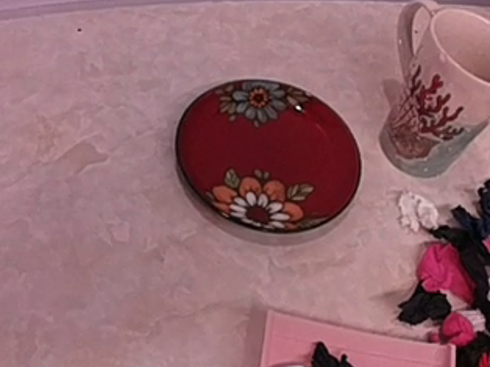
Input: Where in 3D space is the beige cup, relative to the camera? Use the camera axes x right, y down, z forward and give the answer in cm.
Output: (15.8, -8.3, 39.3)
